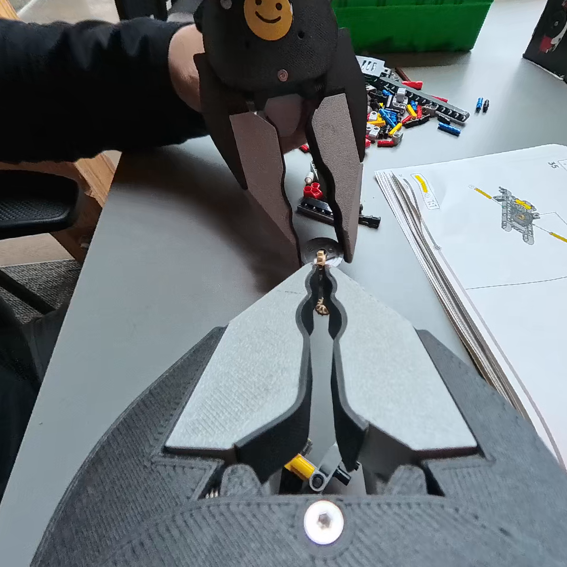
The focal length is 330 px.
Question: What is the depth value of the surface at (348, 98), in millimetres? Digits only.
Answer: 196

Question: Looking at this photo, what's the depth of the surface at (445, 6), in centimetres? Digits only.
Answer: 38.8

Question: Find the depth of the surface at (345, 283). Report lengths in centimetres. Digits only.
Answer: 11.6

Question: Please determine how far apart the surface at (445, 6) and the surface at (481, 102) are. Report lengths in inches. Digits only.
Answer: 5.6

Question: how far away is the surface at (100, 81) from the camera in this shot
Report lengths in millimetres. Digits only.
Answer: 278

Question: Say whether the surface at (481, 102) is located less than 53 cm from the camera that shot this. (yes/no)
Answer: Yes.

